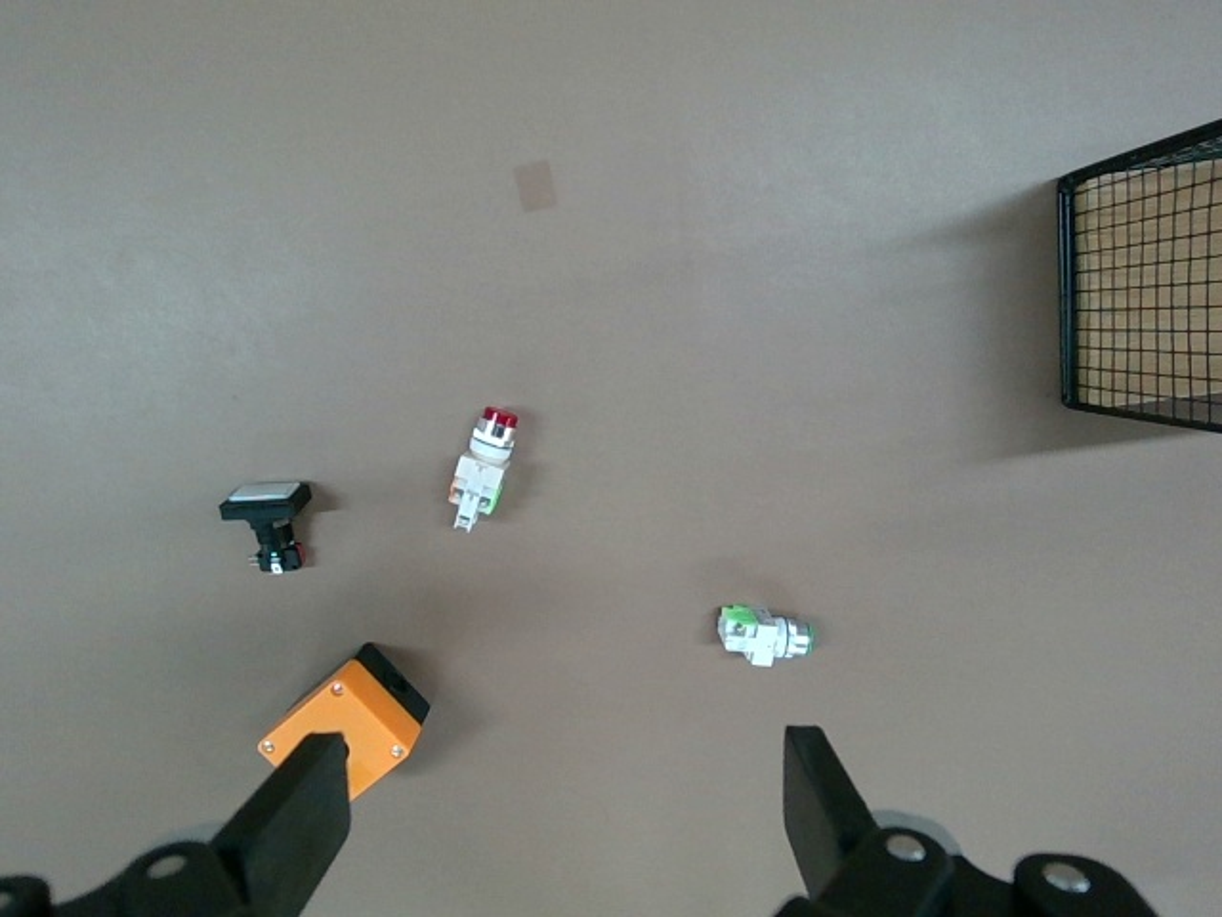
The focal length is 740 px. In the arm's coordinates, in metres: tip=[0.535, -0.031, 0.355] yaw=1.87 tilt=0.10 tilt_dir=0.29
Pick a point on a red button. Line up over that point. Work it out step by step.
Red button: at (485, 465)
Where the gripper would land: (602, 457)
Offset right in the picture ≈ -0.077 m
Offset up in the picture ≈ 0.002 m
Picture right, in the arm's axes = (cos(yaw), sin(yaw)) = (cos(1.87), sin(1.87)) = (-0.295, 0.956)
Picture up, in the arm's axes = (-sin(yaw), cos(yaw)) = (-0.956, -0.295)
Move = offset right * picture right + offset up * picture up = -0.077 * (-0.295, 0.956) + 0.002 * (-0.956, -0.295) = (0.021, -0.074) m
New position = tip + move = (0.535, -0.031) + (0.021, -0.074) = (0.556, -0.105) m
Distance to move = sqrt(0.021^2 + (-0.074)^2) = 0.077 m
Lined up to begin with (within 0.02 m)? 0.077 >= 0.02, so no
